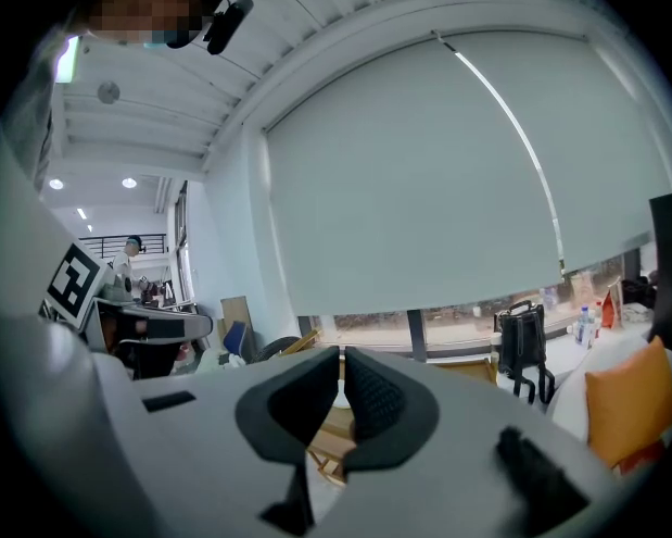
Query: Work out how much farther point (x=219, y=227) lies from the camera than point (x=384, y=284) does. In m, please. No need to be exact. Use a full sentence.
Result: Compared with point (x=384, y=284), point (x=219, y=227) is farther from the lens by 0.65 m.
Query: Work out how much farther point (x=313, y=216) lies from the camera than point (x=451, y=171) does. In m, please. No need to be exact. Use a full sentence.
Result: Compared with point (x=451, y=171), point (x=313, y=216) is farther from the lens by 0.45 m.
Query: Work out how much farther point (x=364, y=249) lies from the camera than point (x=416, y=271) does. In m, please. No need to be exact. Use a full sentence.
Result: Compared with point (x=416, y=271), point (x=364, y=249) is farther from the lens by 0.14 m.
